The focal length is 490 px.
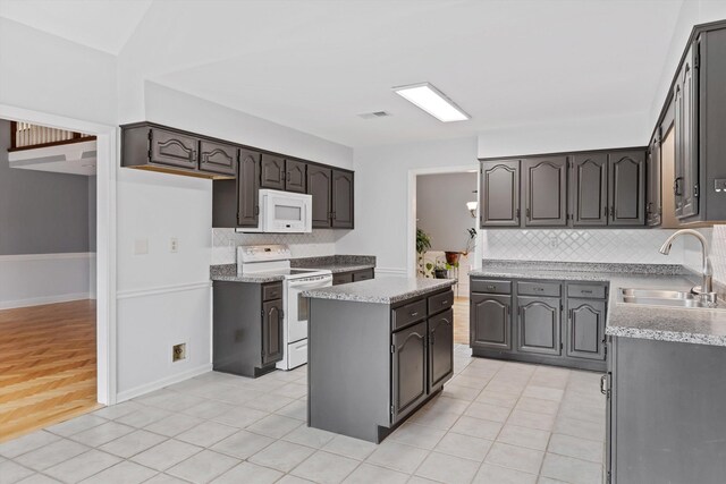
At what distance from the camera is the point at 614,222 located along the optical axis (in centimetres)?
466

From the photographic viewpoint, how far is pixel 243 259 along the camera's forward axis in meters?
4.70

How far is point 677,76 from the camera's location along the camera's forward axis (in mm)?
2428

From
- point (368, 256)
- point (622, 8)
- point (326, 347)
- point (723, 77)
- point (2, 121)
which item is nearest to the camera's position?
point (723, 77)

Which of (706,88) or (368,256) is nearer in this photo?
(706,88)

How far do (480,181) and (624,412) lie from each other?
367 centimetres

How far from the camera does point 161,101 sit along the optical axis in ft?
12.3

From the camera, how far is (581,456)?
2.79 meters

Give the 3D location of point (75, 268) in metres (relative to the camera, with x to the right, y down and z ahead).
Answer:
(-5.17, 0.47, 8.73)

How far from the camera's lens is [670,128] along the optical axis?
2889 millimetres

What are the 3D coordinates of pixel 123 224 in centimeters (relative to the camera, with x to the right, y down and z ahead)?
(-182, -13, 368)

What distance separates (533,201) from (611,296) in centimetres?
211

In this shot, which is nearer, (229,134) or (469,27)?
(469,27)

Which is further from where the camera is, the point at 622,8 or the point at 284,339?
the point at 284,339

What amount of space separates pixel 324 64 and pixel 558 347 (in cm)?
332

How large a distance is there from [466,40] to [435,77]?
2.25ft

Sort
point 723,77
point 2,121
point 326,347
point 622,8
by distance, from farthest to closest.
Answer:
point 2,121 → point 326,347 → point 622,8 → point 723,77

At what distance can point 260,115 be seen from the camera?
15.4 ft

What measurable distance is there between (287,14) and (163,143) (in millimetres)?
1542

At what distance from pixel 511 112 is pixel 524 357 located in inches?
93.8

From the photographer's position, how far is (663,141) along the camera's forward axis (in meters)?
3.38

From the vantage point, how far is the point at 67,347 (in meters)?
5.38

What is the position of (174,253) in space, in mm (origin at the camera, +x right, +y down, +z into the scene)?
(-1601, 96, 4113)
